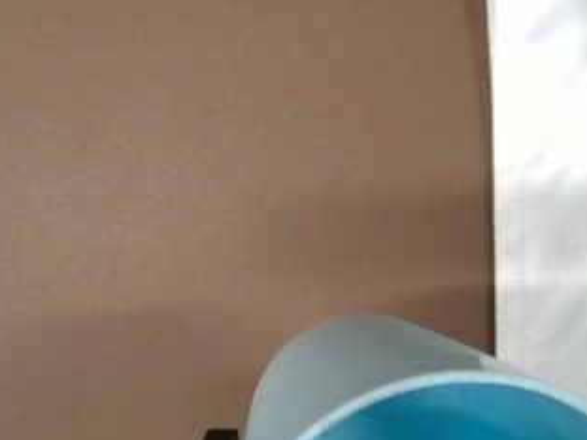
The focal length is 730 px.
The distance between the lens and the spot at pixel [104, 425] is 27.8 cm.
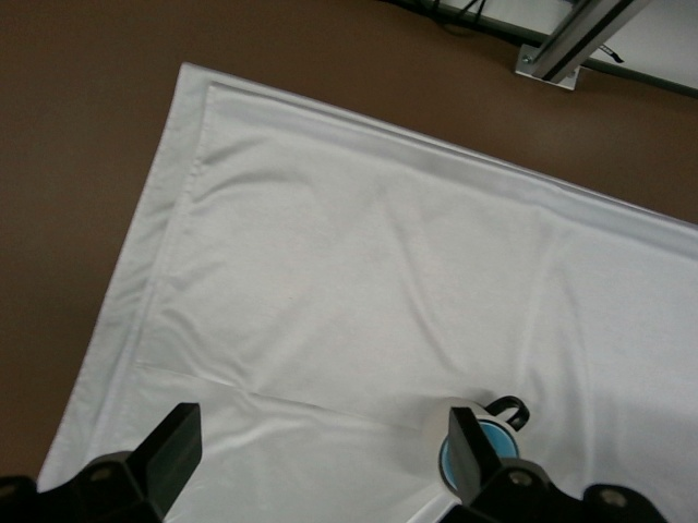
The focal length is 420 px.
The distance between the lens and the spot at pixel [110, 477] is 10.3 cm.
